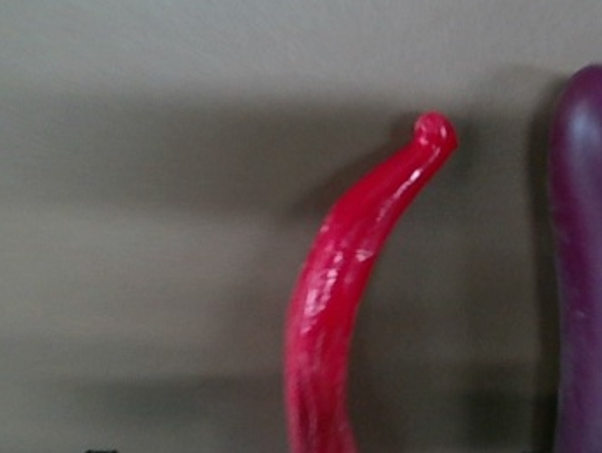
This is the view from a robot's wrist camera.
The spot at pixel (361, 321) appears at a camera distance of 7.6 inches.
The spot at pixel (333, 148) lies at roughly 7.1 inches from the camera.
The spot at pixel (333, 148) and the spot at pixel (524, 93) sit about 2.1 inches from each other.
From the lens, the spot at pixel (524, 93) is about 6.9 inches away.
The spot at pixel (472, 286) and the spot at pixel (399, 222) sit about 1.2 inches from each other.
The distance between the camera and the spot at pixel (472, 286) comes out to 7.6 inches.
In the real scene, the spot at pixel (528, 312) and the spot at pixel (115, 439) are separated by 5.0 inches, point to point.
The distance between the camera and the spot at pixel (528, 312) comes out to 7.7 inches.
